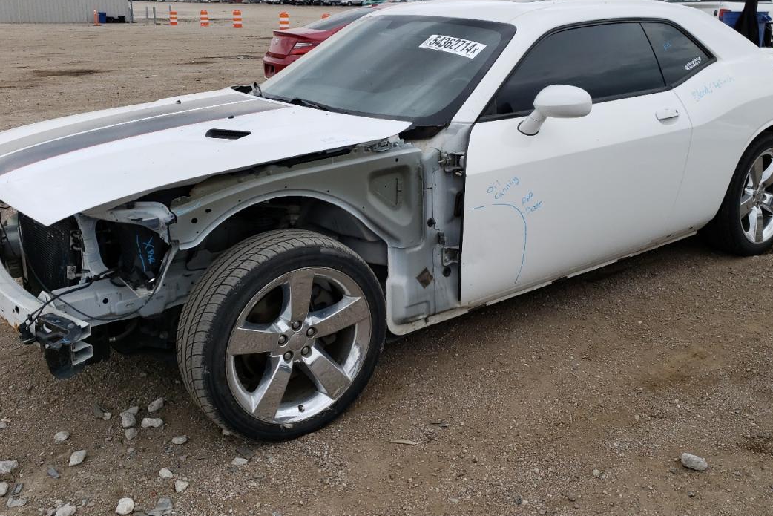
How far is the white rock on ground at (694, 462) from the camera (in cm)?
279.9
